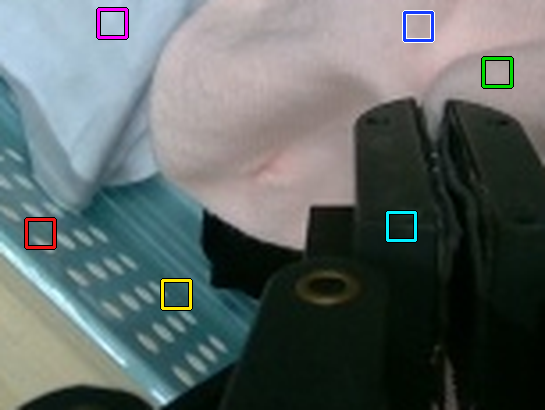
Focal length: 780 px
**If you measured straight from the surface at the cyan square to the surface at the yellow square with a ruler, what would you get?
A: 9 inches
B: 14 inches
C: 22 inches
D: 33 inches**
A

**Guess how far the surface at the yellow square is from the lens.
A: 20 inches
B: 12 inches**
B

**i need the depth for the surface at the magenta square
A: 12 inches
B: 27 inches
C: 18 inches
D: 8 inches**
A

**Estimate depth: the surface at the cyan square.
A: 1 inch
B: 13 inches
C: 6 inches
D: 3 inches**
D

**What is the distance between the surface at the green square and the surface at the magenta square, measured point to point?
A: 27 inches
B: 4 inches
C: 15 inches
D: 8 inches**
D

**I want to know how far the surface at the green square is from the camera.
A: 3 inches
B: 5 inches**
B

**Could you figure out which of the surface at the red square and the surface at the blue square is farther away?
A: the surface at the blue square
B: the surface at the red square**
B

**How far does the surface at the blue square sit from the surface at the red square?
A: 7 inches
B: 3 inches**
A

